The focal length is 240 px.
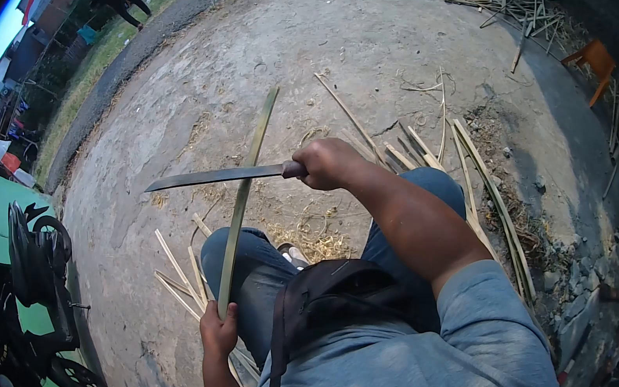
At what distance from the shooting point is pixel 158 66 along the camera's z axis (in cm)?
145.2

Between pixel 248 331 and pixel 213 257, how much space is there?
16.7cm

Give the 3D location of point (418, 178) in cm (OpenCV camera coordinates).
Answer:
(18.4, -2.8, 37.9)

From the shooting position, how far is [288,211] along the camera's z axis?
84.9 centimetres

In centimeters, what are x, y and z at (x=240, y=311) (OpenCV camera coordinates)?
(-13.5, 22.5, 41.0)

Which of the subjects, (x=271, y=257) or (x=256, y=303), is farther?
(x=271, y=257)

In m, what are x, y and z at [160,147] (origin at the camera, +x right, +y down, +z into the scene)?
(-0.803, -0.256, 1.100)

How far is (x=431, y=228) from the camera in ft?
0.930

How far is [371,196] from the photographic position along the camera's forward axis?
0.337 m

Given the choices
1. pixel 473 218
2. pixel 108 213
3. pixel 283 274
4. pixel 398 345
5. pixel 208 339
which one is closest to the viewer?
pixel 398 345

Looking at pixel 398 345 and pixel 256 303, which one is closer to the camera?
pixel 398 345

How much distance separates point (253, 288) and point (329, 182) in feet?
0.794

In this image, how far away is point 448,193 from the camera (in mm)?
354

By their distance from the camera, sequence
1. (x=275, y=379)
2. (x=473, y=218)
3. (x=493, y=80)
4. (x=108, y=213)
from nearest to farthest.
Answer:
(x=275, y=379) → (x=473, y=218) → (x=493, y=80) → (x=108, y=213)

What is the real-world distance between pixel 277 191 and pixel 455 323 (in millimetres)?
744

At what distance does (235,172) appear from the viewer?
1.341ft

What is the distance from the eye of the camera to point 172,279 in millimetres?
848

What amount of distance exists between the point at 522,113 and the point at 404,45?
651 millimetres

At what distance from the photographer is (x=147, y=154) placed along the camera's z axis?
109.6 cm

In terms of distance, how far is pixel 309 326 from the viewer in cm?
27.7

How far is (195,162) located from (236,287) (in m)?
0.770

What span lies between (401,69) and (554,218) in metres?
0.934

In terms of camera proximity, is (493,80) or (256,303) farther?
(493,80)
